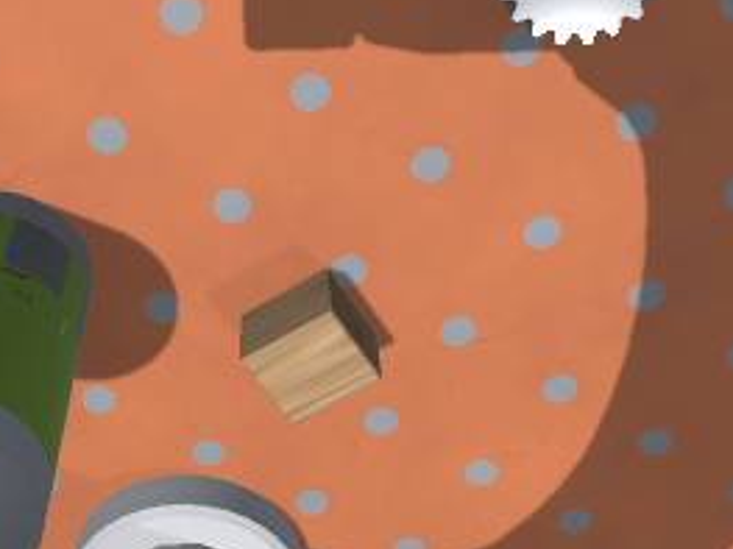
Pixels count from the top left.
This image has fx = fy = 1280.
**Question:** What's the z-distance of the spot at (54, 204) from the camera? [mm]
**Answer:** Roughly 413 millimeters.

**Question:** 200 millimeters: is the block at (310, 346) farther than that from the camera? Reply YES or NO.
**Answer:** YES

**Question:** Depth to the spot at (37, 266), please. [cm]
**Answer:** Looks like 38.2 centimeters.

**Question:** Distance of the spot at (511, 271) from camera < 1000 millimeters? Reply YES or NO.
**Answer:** YES

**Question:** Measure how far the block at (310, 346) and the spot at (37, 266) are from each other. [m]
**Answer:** About 0.092 meters apart.

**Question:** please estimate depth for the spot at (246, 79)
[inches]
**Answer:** The spot at (246, 79) sits about 15.6 inches away.

